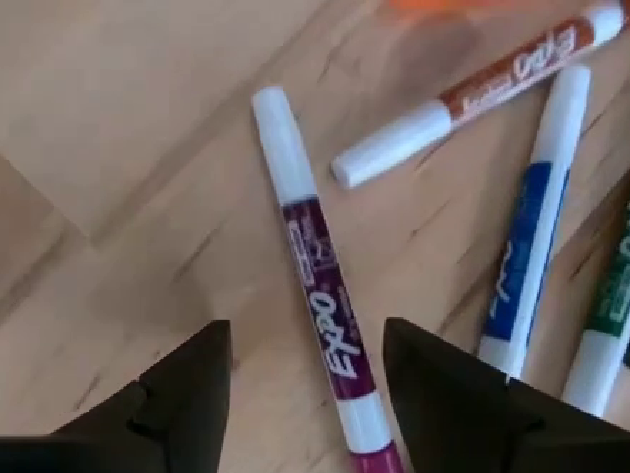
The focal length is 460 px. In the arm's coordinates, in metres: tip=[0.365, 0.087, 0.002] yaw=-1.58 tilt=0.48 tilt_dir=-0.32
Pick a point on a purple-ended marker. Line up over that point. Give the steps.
Purple-ended marker: at (315, 293)
Going straight down, the gripper lands at: (306, 335)
Error right in the picture: about 0.001 m
Error up in the picture: about 0.010 m
Picture right, in the arm's axes = (cos(yaw), sin(yaw)) = (cos(-1.58), sin(-1.58)) = (-0.009, -1.000)
Picture up, in the arm's axes = (-sin(yaw), cos(yaw)) = (1.000, -0.009)
Move = error right * picture right + error up * picture up = 0.001 * (-0.009, -1.000) + 0.010 * (1.000, -0.009) = (0.010, -0.001) m
Target = tip + move = (0.365, 0.087) + (0.010, -0.001) = (0.375, 0.086) m
Distance to move = sqrt(0.010^2 + (-0.001)^2) = 0.010 m
Lined up already (within 0.02 m)? 0.010 < 0.02, so yes
